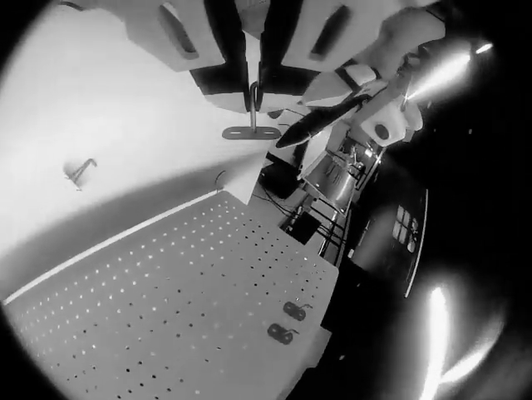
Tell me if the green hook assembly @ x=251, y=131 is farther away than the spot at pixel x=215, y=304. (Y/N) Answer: N
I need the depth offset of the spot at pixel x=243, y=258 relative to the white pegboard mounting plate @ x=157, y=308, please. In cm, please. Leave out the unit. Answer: 13.1
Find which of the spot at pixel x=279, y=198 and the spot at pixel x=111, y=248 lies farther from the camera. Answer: spot at pixel x=279, y=198
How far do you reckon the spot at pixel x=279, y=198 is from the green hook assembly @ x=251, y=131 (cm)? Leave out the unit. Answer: 250.1
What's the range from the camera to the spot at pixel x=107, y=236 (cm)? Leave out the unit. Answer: 22.5
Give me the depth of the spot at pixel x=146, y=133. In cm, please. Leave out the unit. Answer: 20.8
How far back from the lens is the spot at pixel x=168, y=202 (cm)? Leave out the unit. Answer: 33.2
